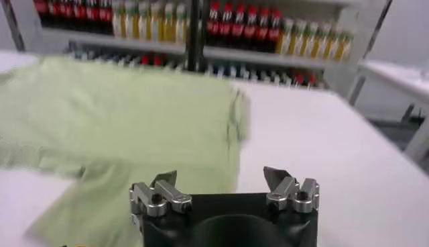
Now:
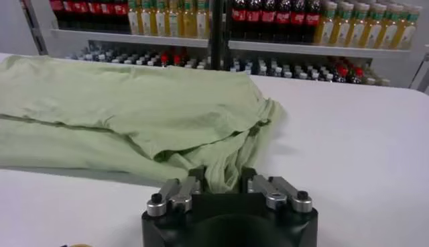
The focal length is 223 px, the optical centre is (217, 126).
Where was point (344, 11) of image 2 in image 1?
[298, 29]
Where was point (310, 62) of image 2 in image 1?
[273, 68]
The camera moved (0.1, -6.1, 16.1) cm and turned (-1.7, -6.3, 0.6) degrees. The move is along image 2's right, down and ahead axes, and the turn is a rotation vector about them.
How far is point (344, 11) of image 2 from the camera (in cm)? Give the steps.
In image 1: (298, 29)
Lens distortion: small
With the camera's turn undone = (298, 29) rotated by (1.7, 6.3, -0.6) degrees = (327, 15)
Parallax in x = 327 - 344 = -17 px
Pixels from centre = 327 - 217 = 110 px
Depth = (focal length * move right - pixels from centre * move ahead) / parallax = (223 * 0.1 - 110 * 16.1) / (-17) = (22.3 - 1771) / (-17) = -1748.7 / (-17) = 102.9 cm
